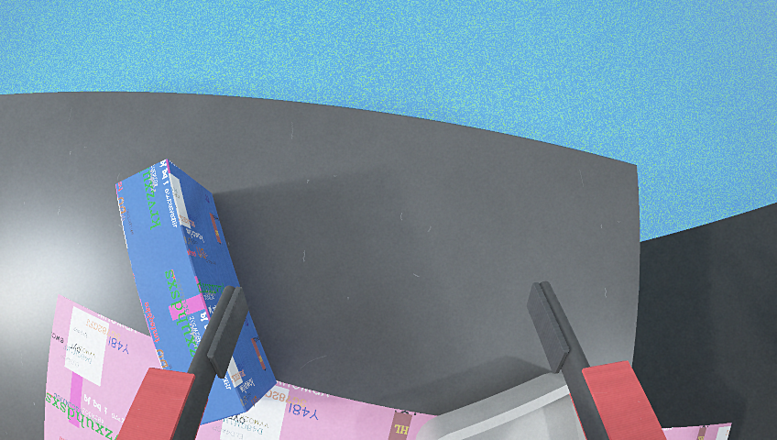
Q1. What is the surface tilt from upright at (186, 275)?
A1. 90°.

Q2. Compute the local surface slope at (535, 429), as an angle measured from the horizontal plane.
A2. 0°.

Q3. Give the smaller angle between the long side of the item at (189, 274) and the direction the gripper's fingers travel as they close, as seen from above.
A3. 69°.

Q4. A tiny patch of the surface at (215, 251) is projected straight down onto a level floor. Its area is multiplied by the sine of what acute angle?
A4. 0°.

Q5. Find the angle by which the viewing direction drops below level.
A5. 78°.

